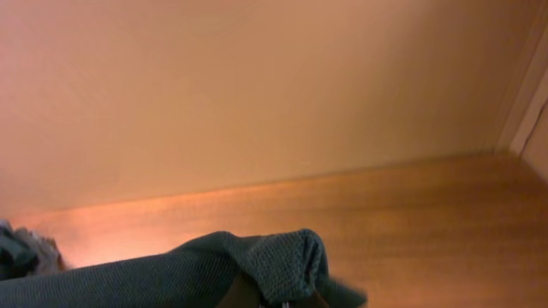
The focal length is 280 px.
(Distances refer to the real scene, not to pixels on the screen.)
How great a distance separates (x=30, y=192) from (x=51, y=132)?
280mm

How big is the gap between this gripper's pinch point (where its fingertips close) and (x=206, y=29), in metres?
0.48

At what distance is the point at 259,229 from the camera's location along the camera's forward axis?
65.1 centimetres

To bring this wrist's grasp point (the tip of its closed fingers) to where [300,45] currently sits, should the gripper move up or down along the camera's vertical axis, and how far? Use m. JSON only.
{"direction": "up", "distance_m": 0.232}

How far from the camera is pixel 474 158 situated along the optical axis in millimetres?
686

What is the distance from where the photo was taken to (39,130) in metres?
0.63

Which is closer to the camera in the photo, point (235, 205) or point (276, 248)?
point (276, 248)

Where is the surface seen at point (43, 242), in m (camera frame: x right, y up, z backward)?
(-0.590, -0.232, -0.711)

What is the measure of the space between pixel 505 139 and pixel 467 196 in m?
0.18

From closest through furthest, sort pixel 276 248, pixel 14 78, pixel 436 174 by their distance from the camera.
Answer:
pixel 276 248, pixel 14 78, pixel 436 174

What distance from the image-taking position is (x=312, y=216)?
0.65 m

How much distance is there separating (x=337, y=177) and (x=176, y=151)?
1.355 feet

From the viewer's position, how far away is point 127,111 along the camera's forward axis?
0.60 m

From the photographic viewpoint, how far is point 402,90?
1.875ft

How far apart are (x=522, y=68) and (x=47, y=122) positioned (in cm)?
100.7

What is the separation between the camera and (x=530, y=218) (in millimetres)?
549

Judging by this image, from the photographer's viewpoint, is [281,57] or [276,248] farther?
[281,57]

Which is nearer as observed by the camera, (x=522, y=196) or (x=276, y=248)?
(x=276, y=248)

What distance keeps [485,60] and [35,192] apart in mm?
1152

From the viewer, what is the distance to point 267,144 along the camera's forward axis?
668mm

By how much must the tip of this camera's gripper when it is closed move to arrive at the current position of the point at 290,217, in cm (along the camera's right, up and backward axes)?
(4.6, -11.8, -56.4)

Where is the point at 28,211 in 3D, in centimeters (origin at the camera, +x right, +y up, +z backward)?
(-74.2, -17.9, -84.0)

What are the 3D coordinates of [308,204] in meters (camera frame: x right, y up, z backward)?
(0.091, -0.126, -0.677)

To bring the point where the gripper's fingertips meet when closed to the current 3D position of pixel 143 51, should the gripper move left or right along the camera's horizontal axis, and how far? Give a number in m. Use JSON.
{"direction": "left", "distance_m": 0.239}

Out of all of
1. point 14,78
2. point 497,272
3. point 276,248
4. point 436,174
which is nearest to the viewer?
point 276,248

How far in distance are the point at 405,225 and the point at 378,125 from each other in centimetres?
22.5

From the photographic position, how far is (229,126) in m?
0.63
